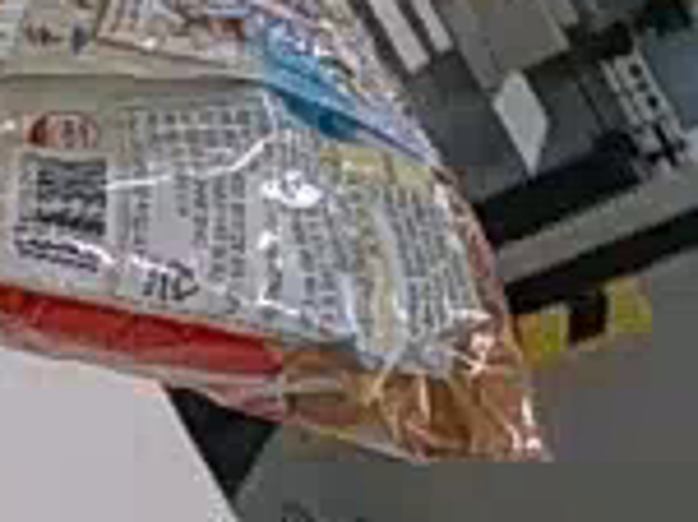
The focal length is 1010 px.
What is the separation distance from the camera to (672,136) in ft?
49.625

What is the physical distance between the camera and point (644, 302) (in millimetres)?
2119

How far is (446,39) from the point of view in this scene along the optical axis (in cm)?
605.1

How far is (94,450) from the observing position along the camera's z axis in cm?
52.5

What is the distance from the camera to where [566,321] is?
2.158 metres

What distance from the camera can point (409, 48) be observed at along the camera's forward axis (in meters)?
5.125

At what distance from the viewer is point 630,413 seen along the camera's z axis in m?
2.188

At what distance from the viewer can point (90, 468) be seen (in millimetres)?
517
